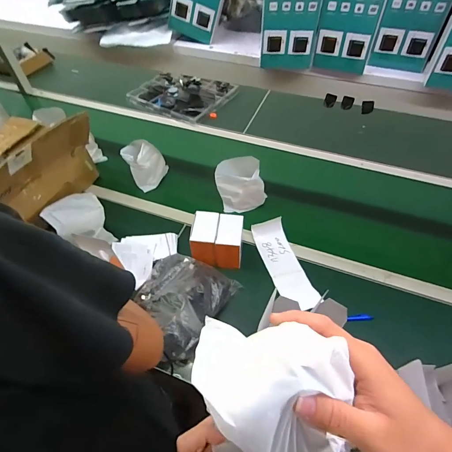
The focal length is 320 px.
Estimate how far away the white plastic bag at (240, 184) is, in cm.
95.1
